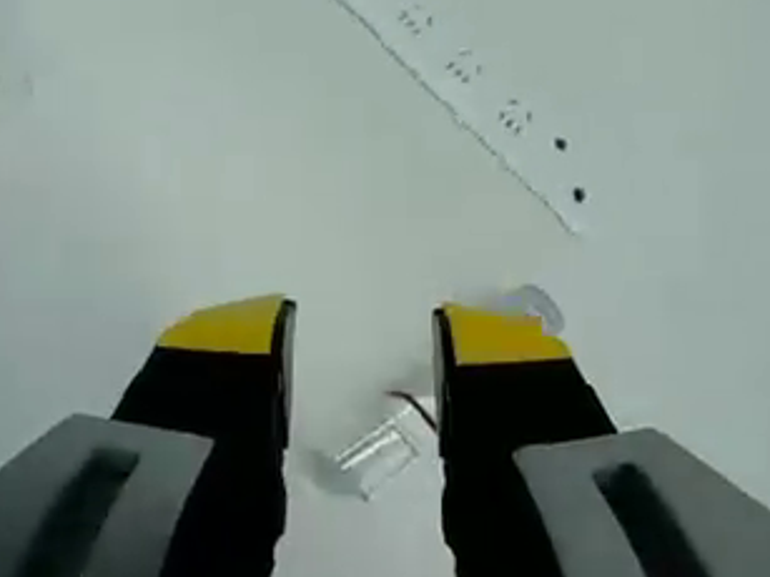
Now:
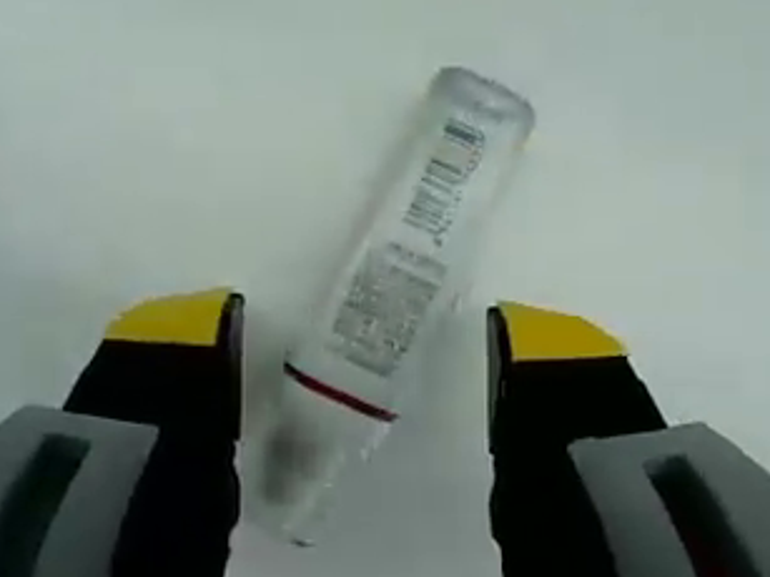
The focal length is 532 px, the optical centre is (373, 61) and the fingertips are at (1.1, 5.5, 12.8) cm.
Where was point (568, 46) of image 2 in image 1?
[578, 289]
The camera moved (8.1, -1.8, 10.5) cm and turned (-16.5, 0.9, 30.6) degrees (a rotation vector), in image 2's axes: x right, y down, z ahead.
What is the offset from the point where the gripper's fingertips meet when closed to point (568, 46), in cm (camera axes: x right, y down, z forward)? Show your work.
Match in image 1: (578, 289)
Lens distortion: too large to triangulate
Estimated depth ~ 16.5 cm
Right of the camera ~ 6.3 cm
Down from the camera ~ -0.5 cm
From the fingertips = (right, down, depth) - fingertips = (6.3, -0.5, 16.5) - (1.1, 5.5, 12.8) = (5.2, -6.0, 3.7) cm
Between the fingers? no
